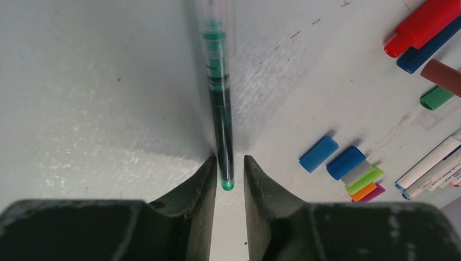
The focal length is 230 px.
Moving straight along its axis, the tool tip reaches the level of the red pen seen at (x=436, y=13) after 37 mm.
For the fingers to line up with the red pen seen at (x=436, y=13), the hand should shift 104 mm to the right.
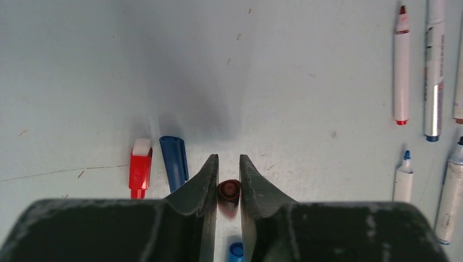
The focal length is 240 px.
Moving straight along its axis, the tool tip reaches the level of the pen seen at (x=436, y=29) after 76 mm.
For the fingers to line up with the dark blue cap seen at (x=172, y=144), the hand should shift 34 mm to the left.
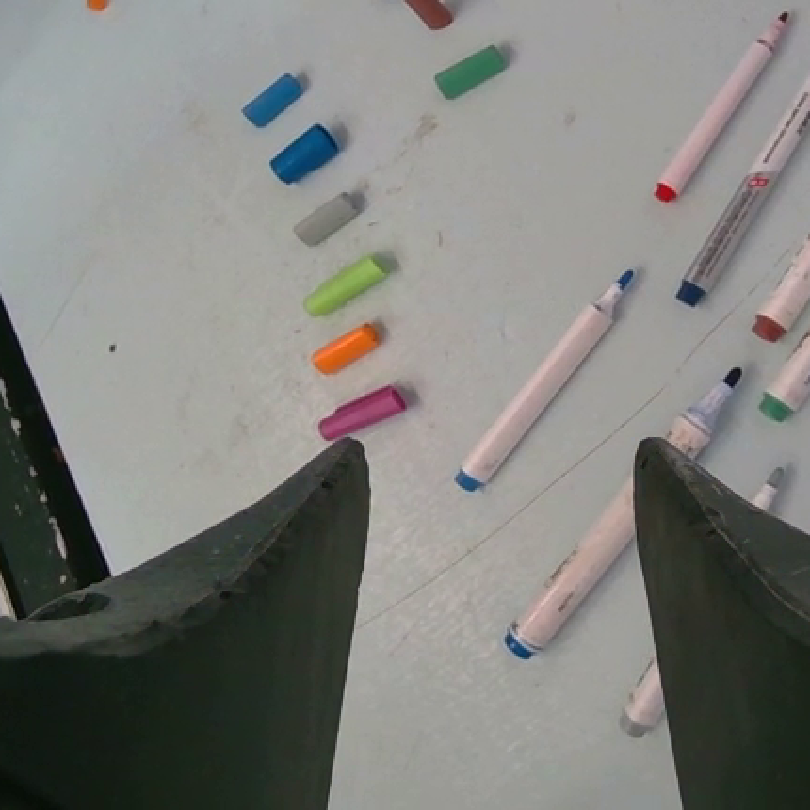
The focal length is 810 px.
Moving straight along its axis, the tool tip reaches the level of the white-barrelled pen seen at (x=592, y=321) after 137 mm.
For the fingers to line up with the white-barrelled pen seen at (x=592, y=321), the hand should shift 37 mm to the right.
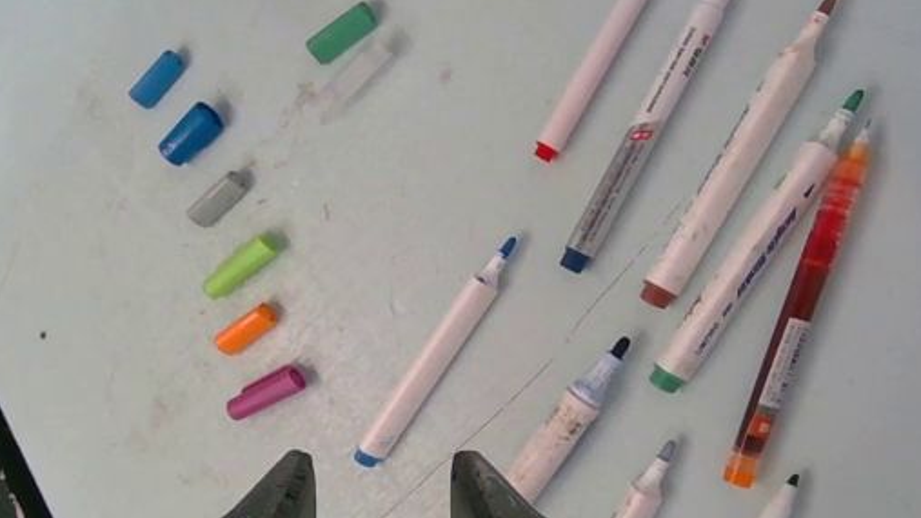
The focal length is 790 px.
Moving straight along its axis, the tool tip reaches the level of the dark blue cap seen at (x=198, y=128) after 247 mm.
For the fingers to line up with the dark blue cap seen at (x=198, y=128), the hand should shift 88 mm to the left.
